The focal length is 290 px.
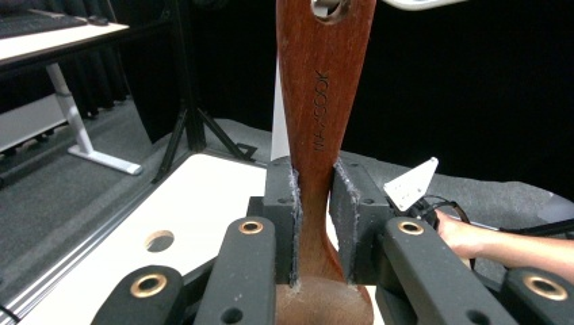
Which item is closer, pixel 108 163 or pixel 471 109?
pixel 471 109

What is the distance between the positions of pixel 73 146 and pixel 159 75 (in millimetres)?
786

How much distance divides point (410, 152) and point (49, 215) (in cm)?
176.9

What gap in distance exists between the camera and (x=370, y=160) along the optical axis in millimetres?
1682

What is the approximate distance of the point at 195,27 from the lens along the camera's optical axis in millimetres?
1481

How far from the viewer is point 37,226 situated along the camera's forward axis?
4.283ft

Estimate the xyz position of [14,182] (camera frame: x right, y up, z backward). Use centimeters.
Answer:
(-142.0, -10.1, -151.7)

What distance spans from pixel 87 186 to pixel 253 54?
43.51 inches

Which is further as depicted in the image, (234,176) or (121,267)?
(234,176)

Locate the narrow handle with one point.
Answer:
[317, 134]

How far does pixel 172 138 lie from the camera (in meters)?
1.529

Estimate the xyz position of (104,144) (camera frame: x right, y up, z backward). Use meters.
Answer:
(-1.143, 0.116, -1.832)

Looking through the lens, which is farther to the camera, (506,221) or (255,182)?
(506,221)

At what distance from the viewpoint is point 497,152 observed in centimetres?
138.4

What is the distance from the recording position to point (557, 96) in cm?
118.3

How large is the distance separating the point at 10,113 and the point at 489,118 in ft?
7.159

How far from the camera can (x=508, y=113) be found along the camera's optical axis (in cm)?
126.7

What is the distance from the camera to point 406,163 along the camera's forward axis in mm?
1544
